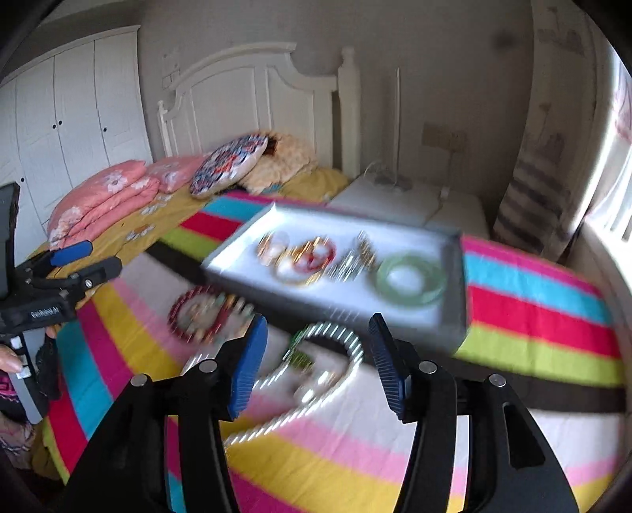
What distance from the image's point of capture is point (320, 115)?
923mm

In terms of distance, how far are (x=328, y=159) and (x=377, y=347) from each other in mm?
1068

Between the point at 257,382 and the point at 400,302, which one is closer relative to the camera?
the point at 257,382

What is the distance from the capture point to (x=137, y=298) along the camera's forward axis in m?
0.272

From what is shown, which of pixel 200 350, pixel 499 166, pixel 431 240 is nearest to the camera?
pixel 200 350

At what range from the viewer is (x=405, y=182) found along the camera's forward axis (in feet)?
2.878

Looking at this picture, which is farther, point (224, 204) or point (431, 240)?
point (224, 204)

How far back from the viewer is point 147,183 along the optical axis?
1019 mm

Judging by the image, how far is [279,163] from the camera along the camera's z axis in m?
0.923

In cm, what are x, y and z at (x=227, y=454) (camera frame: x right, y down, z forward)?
(-7.0, 14.9, 13.4)

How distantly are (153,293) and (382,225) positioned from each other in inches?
13.24

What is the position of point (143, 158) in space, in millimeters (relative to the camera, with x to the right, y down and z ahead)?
(-1660, -976, 1727)

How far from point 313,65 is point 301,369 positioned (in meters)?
1.136

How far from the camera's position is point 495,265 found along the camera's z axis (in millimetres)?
281

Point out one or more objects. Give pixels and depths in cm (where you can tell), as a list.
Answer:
- curtain (544, 189)
- gold brooch (362, 248): 31.7 cm
- green bangle (410, 278)
- grey tray (458, 284): 24.0 cm
- pearl necklace (336, 355)
- white nightstand (410, 201): 76.0 cm

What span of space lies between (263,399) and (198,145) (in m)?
1.669

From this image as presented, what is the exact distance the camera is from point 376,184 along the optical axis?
889mm

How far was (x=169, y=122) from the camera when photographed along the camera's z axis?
1.368m
